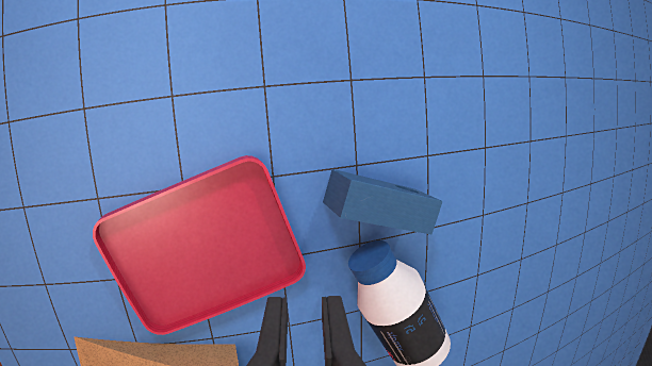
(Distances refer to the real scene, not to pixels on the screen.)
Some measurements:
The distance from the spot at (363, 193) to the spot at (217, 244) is 3.9 inches.
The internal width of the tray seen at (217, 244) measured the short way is 3.5 inches.
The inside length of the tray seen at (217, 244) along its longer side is 4.6 inches.
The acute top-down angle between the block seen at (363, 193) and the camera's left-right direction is 16 degrees.
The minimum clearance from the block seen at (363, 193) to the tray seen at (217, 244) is 1.1 inches.
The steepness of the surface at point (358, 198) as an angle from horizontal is 0 degrees.
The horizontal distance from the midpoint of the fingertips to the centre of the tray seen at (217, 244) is 1.8 inches.
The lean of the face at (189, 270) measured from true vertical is 90 degrees.
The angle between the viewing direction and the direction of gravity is 22 degrees.
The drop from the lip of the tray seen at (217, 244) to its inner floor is 0.4 inches.
